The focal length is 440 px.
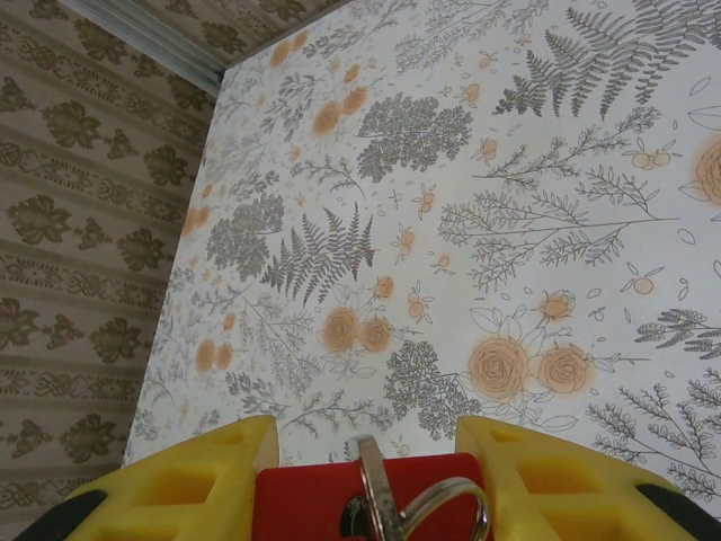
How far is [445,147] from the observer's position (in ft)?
1.190

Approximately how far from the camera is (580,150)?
0.288 m

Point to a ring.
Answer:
[456, 507]

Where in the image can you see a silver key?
(375, 479)

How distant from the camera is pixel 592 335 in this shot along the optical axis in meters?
0.255

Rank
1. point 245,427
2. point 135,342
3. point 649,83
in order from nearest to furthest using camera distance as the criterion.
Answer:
1. point 245,427
2. point 649,83
3. point 135,342

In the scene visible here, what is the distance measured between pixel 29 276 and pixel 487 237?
0.590 m

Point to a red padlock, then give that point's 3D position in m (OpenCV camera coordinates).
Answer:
(304, 502), at (-0.010, 0.040, 0.075)

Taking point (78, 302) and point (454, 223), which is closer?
point (454, 223)

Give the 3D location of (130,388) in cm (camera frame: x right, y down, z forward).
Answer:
(-35.7, 18.0, 66.6)

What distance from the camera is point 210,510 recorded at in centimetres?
5.8

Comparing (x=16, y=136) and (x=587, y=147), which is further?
(x=16, y=136)

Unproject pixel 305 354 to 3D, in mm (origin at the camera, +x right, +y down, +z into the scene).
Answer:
(-53, 78, 407)

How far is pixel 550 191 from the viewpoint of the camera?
0.295 m

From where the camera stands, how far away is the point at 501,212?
0.314m

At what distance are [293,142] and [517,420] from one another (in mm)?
385

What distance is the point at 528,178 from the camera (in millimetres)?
307

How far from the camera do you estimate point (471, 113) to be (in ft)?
1.162

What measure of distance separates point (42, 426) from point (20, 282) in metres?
0.195

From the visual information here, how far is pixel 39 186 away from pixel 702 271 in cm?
71.6
